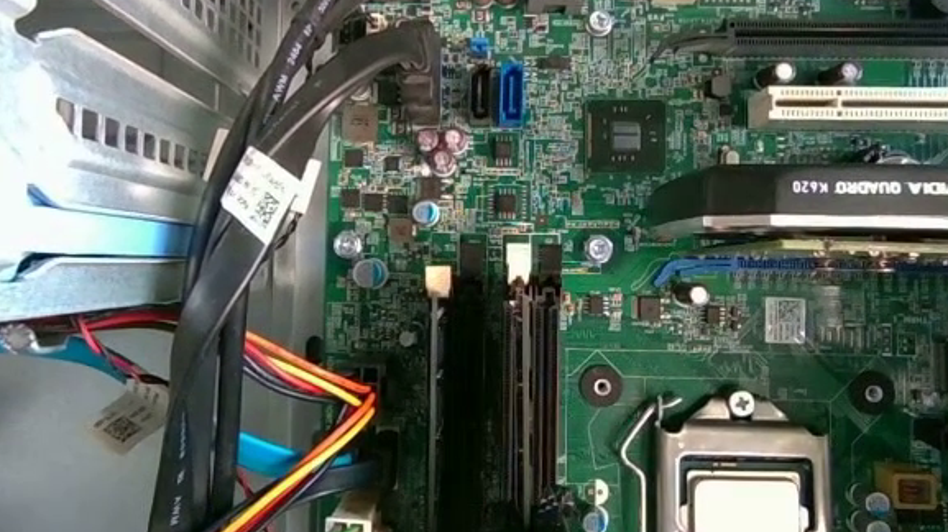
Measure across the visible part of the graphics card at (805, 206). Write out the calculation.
Actual span ≈ 1.2 cm
Endpoints: (805, 167), (806, 232)
Apparent span = √((806 − 805)² + (232 − 167)²) = 65 px
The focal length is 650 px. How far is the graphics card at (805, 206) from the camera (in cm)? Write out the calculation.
Distance = focal length × actual span ÷ apparent span = 650 × 1.2 ÷ 65 = 12.0 cm
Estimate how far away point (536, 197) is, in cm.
18.3
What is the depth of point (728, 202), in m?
0.119
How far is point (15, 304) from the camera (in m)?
0.090
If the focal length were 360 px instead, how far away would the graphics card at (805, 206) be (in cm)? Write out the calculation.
Distance = focal length × actual span ÷ apparent span = 360 × 1.2 ÷ 65 = 6.6 cm
